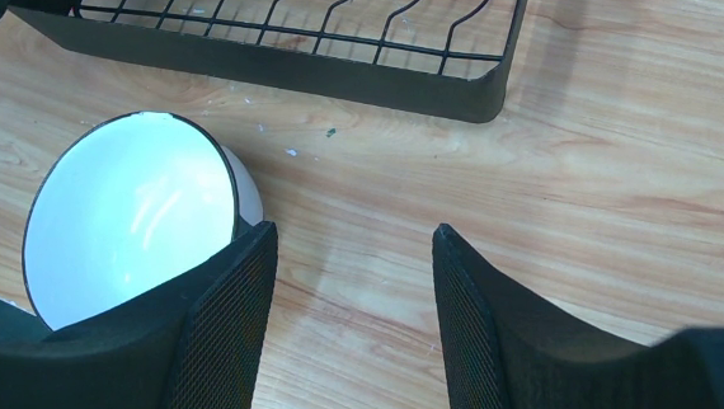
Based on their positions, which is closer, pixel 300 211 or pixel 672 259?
pixel 672 259

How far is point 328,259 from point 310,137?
2.80 inches

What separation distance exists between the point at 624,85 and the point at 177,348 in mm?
269

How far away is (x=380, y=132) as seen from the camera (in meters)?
0.303

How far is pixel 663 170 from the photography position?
0.262 m

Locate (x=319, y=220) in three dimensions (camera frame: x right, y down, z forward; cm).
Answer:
(-2.3, 0.8, 30.0)

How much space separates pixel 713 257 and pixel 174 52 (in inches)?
11.35

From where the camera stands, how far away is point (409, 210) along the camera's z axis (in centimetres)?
28.9

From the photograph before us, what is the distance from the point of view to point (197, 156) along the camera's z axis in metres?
0.277

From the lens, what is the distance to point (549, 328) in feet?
0.258

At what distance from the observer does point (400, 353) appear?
274 millimetres

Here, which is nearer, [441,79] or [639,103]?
[441,79]

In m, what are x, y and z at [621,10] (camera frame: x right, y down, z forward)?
(0.141, -0.105, 0.285)

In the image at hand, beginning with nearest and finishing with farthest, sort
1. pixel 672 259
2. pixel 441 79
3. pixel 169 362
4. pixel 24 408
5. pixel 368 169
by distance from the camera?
pixel 24 408 < pixel 169 362 < pixel 441 79 < pixel 672 259 < pixel 368 169

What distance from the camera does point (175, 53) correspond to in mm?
293

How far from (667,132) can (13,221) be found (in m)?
0.386

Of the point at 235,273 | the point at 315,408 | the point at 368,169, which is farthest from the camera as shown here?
the point at 368,169

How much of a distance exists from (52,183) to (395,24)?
201 millimetres

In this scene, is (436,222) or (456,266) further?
(436,222)

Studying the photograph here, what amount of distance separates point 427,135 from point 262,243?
0.600 ft

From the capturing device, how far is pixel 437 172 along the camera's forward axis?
290 millimetres

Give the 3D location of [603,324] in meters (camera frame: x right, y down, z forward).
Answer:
(0.112, 0.055, 0.254)

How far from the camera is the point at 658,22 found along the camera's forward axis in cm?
27.9
